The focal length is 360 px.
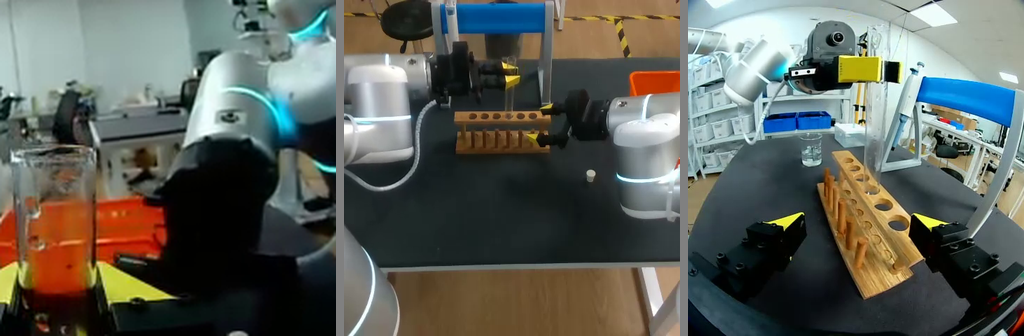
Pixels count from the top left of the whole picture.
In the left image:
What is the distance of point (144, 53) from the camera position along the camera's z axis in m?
5.038

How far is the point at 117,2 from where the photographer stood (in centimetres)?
480.2

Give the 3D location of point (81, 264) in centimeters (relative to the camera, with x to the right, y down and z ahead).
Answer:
(-2.5, 2.9, 10.3)

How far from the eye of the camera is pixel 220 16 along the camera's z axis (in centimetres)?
518.0

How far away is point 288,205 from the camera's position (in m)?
2.415

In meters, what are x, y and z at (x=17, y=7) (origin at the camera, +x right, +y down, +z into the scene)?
(-2.092, -2.357, 4.514)

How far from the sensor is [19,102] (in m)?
4.119

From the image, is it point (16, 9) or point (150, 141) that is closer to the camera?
point (150, 141)

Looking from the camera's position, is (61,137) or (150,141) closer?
(150,141)

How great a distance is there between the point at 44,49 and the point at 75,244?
5222 mm

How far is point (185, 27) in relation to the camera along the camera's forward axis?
16.767ft

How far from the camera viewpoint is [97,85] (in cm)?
498.1

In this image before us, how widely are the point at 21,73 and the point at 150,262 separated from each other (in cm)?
513.9

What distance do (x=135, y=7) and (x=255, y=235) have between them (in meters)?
5.211

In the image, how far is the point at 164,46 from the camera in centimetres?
508.9

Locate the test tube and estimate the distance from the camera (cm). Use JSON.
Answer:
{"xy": [56, 218], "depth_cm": 9.9}

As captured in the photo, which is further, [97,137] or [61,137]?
[61,137]

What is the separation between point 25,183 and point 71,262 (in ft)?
0.090
